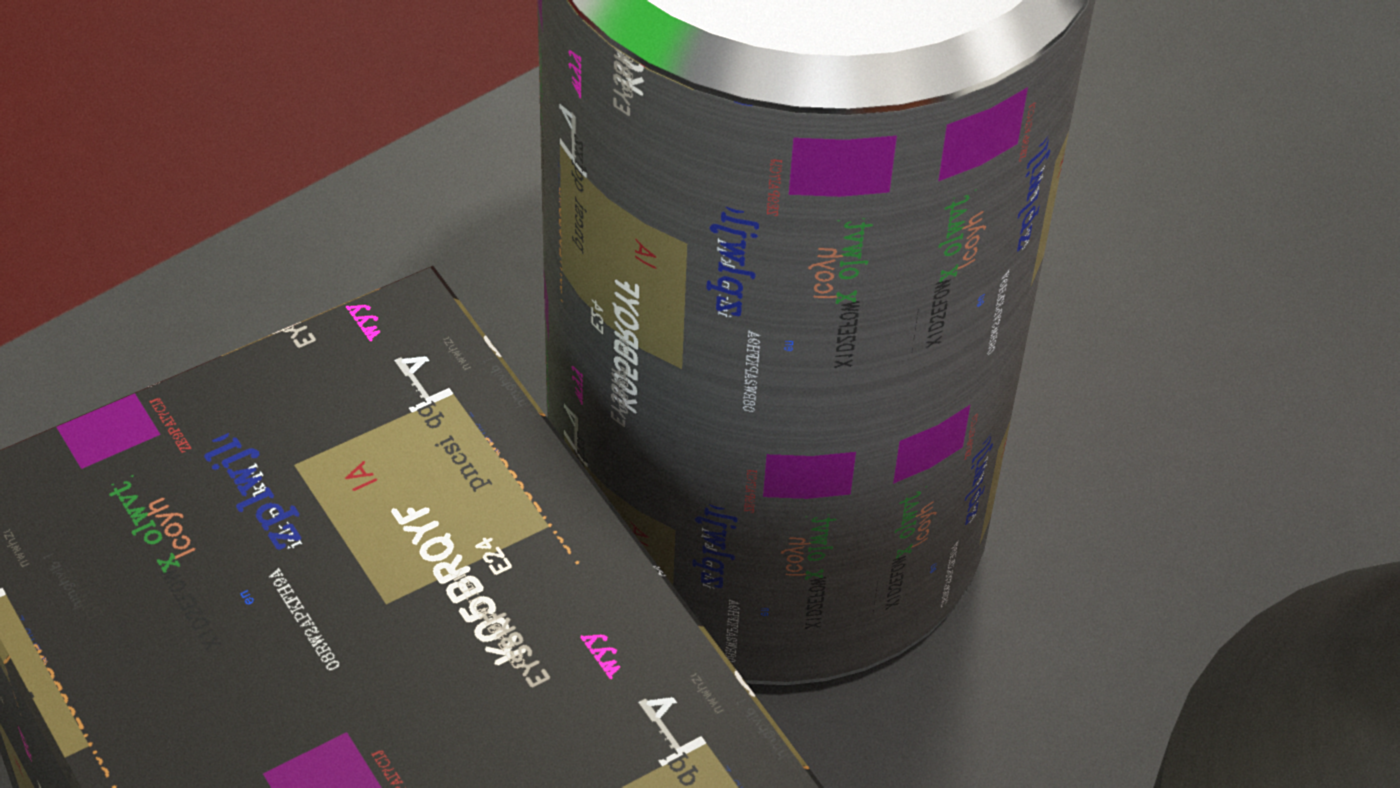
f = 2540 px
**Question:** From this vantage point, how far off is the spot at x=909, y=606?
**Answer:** That's 35.7 centimeters.

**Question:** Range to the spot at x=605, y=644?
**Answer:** 27.9 centimeters or so.

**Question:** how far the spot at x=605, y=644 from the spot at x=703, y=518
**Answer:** About 5.8 centimeters.

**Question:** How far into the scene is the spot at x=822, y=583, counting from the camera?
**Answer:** It's about 34.4 centimeters away.

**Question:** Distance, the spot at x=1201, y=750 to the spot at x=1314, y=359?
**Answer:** roughly 19.0 centimeters

